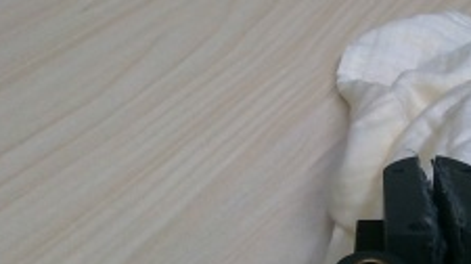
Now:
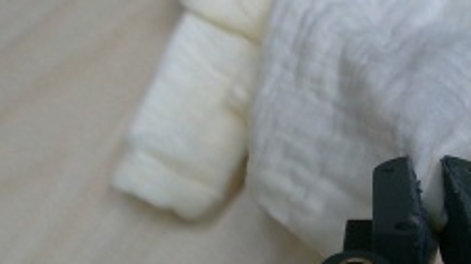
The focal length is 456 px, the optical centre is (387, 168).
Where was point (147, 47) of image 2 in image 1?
[287, 249]
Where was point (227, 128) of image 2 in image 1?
out of view
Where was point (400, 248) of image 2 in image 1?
on the gripper
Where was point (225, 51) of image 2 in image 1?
hidden
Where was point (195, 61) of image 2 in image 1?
out of view
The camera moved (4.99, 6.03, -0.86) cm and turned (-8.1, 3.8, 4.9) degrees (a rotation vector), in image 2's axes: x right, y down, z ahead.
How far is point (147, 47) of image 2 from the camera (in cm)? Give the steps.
Same point in image 1: (287, 249)
Lens distortion: small
With the camera's turn undone = (287, 249) rotated by (8.1, -3.8, -4.9) degrees = (261, 194)
Disparity in y = 194 - 47 = 147 px
Pixels from centre = 194 - 168 = 26 px
Depth = (focal length × move down - pixels from centre × move ahead) / disparity = (456 × 6.03 - 26 × (-0.86)) / 147 = (2749.68 - (-22.36)) / 147 = 2772.04 / 147 = 18.9 cm
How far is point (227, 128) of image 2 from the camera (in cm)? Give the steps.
Same point in image 1: out of view, so can't triangulate
Estimated depth ≈ 17.3 cm
